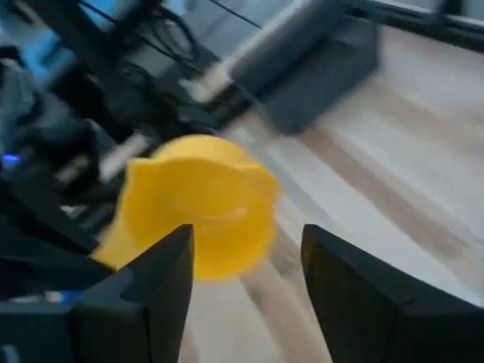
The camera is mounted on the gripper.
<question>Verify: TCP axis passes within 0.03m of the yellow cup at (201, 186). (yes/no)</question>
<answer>Yes.</answer>
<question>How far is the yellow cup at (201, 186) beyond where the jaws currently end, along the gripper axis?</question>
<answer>0.04m.</answer>
